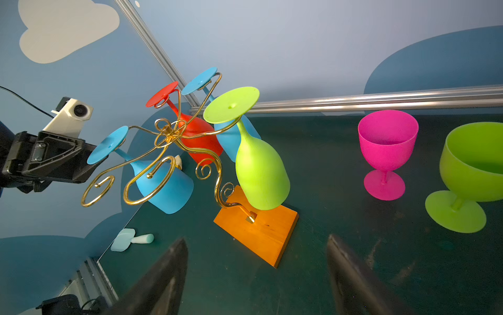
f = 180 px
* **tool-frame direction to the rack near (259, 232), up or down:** down
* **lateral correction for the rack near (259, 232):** right
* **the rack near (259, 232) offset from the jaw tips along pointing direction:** 23.3 centimetres
